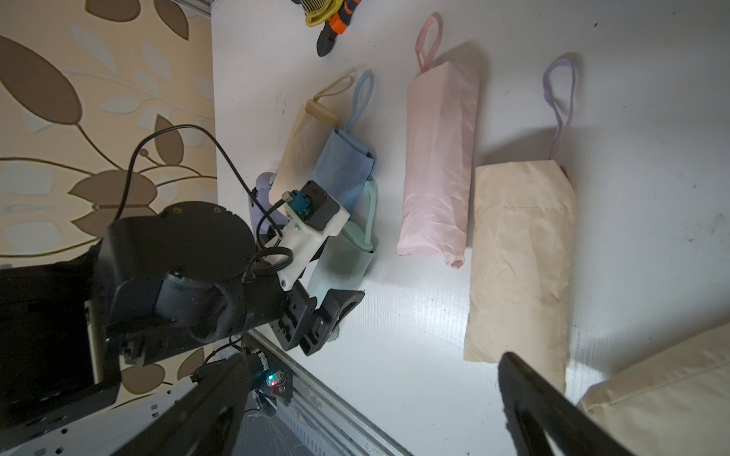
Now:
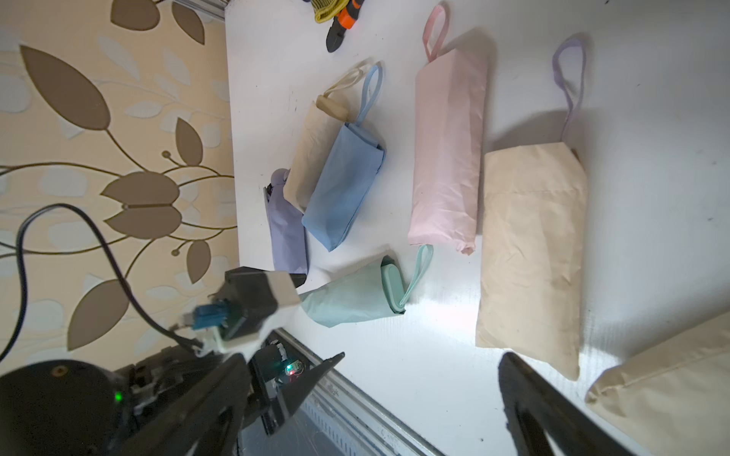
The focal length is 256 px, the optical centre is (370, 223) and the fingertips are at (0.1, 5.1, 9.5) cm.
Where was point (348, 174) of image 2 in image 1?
[336, 181]
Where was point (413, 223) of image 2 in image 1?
[403, 234]
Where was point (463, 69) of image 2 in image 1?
[455, 82]
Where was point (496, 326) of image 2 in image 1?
[484, 340]
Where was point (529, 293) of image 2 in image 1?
[518, 309]
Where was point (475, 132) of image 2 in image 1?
[467, 145]
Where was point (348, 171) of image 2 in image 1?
[337, 178]
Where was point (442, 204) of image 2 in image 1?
[433, 217]
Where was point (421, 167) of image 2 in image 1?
[412, 177]
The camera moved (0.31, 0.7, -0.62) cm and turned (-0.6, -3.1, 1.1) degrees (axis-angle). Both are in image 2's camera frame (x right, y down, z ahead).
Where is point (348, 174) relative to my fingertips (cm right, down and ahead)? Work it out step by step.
Same point in image 1: (336, 181)
Lens distortion: small
Corrected for the turn = (336, 181) rotated by (0.6, 3.1, -1.1) degrees = (349, 179)
Disparity in y = 179 - 174 = 5 px, too small to triangulate
Depth ≈ 33.1 cm
Right of the camera ≈ -2.9 cm
Down from the camera ≈ -5.9 cm
Offset = (right, down, depth) - fingertips = (-2.9, -5.9, 33.1) - (0.1, 5.1, 9.5) = (-3.0, -11.0, 23.6) cm
Is that point where the fingertips would close? no
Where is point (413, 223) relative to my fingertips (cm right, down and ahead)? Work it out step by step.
Same point in image 1: (403, 234)
Lens distortion: small
Corrected for the turn = (403, 234) rotated by (0.6, 3.1, -1.1) degrees = (417, 231)
Disparity in y = 231 - 223 = 8 px, too small to triangulate
Depth ≈ 26.0 cm
Right of the camera = (x - centre x) · depth / focal length = (413 - 370) · 26.0 / 256 = 4.4 cm
Down from the camera = (y - centre y) · depth / focal length = (223 - 223) · 26.0 / 256 = 0.0 cm
Offset = (right, down, depth) - fingertips = (4.4, 0.0, 26.0) - (0.1, 5.1, 9.5) = (4.3, -5.1, 16.5) cm
Is that point where the fingertips would close? no
